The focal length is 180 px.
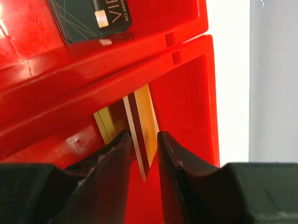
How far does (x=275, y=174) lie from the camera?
0.032 metres

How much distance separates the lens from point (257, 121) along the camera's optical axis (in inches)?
15.87

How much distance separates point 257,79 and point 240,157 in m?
0.170

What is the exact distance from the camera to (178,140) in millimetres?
180

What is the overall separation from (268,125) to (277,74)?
11.7cm

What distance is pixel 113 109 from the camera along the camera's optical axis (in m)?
0.155

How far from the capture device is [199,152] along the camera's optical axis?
164 mm

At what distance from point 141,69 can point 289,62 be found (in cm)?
33.3

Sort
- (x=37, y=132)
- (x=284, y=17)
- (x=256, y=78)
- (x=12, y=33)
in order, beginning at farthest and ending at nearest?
(x=256, y=78) > (x=284, y=17) > (x=12, y=33) > (x=37, y=132)

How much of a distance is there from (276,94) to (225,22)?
18.9 cm

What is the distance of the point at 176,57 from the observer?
0.098 m

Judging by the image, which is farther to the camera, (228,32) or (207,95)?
(228,32)

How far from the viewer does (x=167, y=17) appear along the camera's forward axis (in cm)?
12.2

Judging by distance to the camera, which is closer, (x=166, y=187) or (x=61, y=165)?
(x=166, y=187)

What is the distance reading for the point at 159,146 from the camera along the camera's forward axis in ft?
0.424

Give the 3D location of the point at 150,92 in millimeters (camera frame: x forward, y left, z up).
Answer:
(177, -3, 17)

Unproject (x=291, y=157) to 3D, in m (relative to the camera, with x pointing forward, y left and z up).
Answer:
(0.381, -0.302, -0.099)
